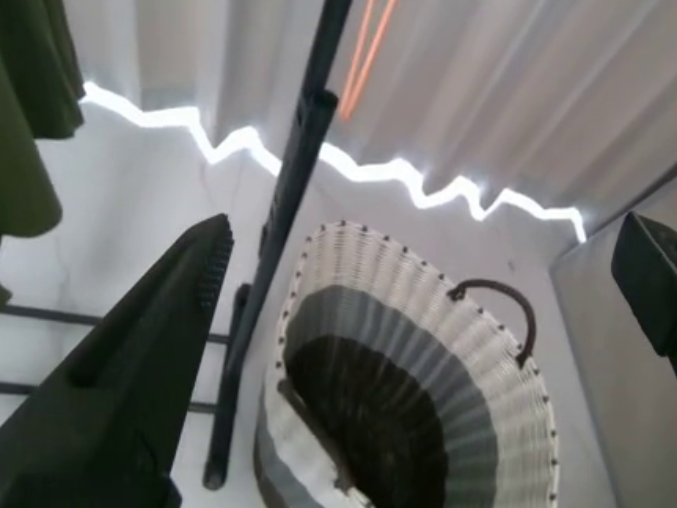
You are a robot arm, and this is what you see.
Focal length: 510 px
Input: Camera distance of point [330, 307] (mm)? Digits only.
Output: 914
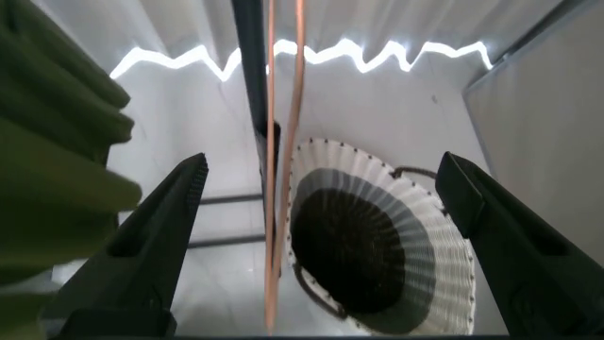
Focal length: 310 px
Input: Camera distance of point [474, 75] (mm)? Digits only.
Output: 1313
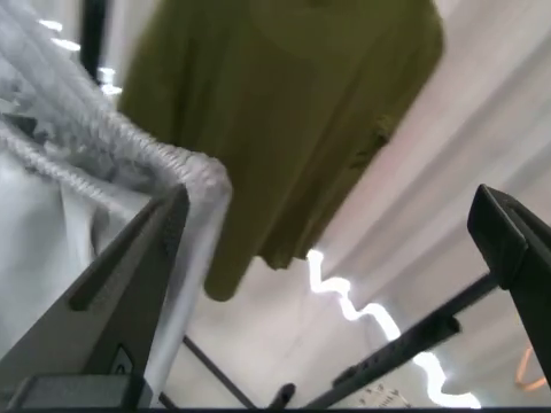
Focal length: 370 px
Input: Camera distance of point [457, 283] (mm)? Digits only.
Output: 1147
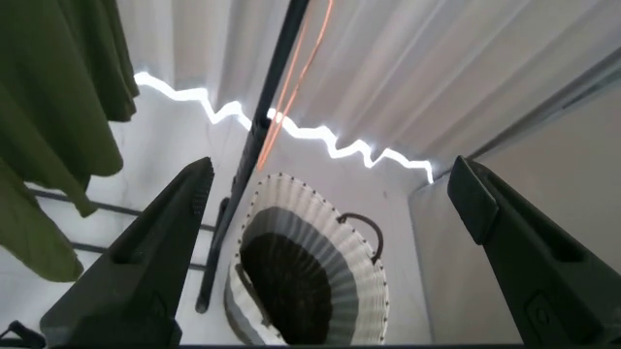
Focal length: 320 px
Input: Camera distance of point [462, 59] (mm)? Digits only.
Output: 1088
